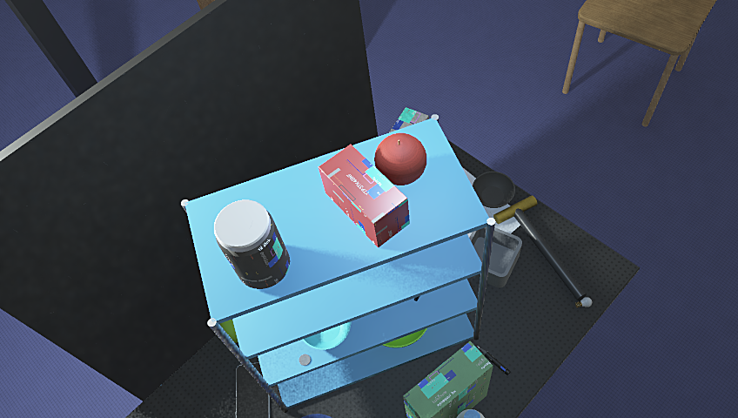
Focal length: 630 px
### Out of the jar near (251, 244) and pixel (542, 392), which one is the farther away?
pixel (542, 392)

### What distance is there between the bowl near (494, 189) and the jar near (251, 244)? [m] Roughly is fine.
0.9 meters

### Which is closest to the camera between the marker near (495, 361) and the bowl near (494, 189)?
the marker

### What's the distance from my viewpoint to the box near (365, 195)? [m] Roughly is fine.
0.9 meters

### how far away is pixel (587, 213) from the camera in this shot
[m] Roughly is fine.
2.6 meters

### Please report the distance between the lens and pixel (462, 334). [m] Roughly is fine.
1.4 meters

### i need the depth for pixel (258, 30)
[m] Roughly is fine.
1.4 meters

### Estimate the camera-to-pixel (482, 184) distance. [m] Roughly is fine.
1.6 meters

